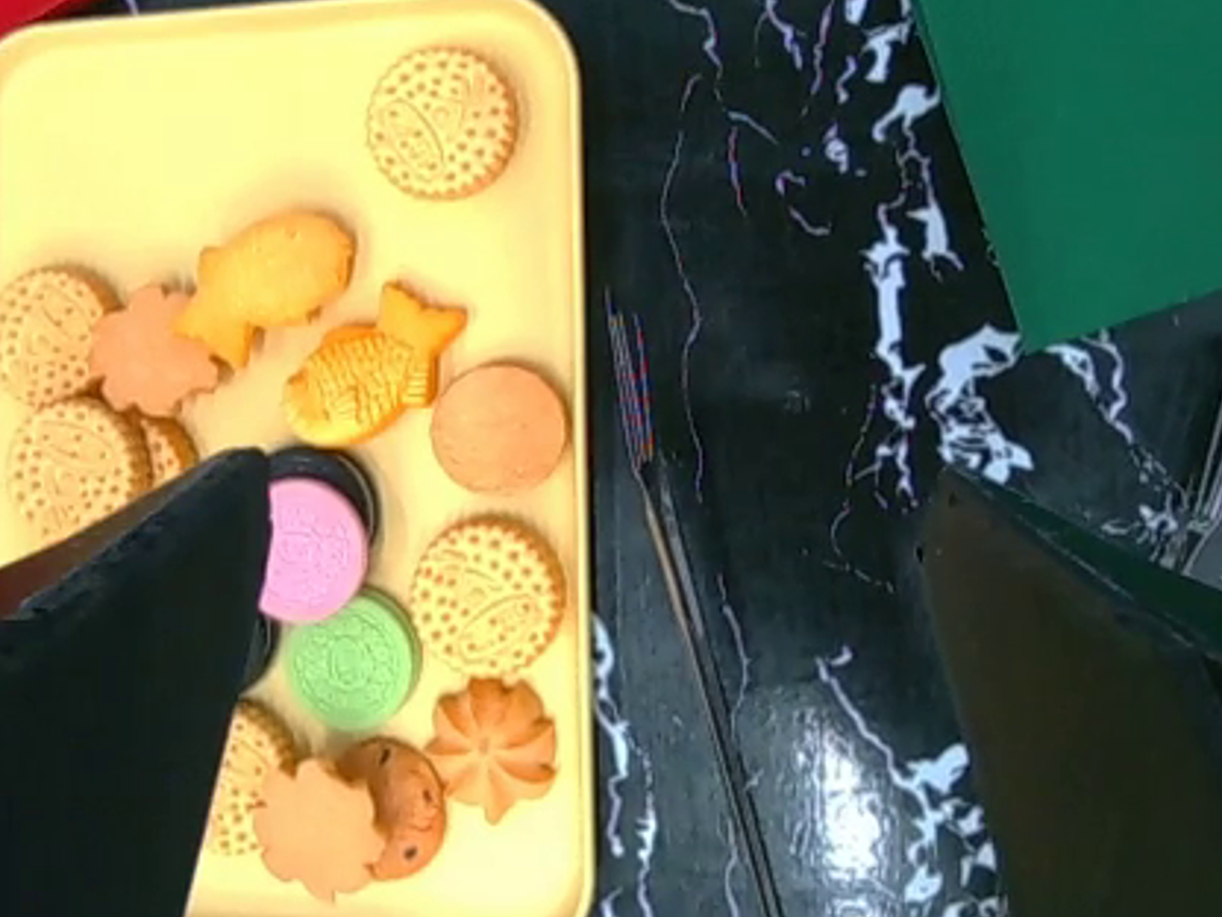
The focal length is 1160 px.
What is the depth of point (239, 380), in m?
0.381
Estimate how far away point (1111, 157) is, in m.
0.321
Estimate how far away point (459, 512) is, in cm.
36.6
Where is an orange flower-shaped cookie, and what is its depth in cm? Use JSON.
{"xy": [497, 745], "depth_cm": 35.0}
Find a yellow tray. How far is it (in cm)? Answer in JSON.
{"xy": [124, 142], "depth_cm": 39.3}
